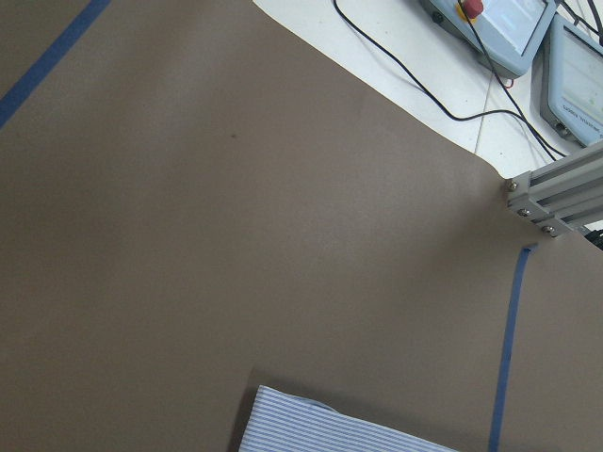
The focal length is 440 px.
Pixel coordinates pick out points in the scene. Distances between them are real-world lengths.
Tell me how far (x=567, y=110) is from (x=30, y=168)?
0.695 m

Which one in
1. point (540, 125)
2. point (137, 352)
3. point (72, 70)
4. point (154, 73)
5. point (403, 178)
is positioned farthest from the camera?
point (540, 125)

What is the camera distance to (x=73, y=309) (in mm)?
236

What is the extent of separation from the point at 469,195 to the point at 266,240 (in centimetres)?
20.4

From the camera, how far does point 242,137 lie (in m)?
0.313

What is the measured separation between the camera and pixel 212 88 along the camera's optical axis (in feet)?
1.029

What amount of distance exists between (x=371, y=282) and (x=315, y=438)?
113 millimetres

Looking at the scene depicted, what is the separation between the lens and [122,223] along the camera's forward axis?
0.852 ft

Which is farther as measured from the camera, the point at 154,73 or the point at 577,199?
the point at 577,199

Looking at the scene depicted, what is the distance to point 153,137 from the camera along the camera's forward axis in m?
0.284

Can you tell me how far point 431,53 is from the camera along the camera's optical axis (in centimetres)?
60.0

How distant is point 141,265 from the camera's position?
0.257 m

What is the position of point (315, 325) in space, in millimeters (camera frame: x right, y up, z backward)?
(9, -65, -294)

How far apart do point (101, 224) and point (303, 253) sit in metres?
0.130

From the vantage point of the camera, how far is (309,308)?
29.6 centimetres

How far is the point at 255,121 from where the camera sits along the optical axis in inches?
12.65

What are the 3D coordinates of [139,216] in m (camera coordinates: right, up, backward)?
(-0.098, 0.008, -0.266)

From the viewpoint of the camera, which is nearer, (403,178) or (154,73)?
(154,73)

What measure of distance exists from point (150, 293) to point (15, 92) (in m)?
0.141

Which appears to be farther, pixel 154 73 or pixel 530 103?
pixel 530 103

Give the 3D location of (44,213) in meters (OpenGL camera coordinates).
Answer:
(-0.143, 0.009, -0.244)

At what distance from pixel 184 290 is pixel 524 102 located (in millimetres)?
613

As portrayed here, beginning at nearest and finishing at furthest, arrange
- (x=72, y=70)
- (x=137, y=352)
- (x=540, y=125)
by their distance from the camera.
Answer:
(x=137, y=352), (x=72, y=70), (x=540, y=125)
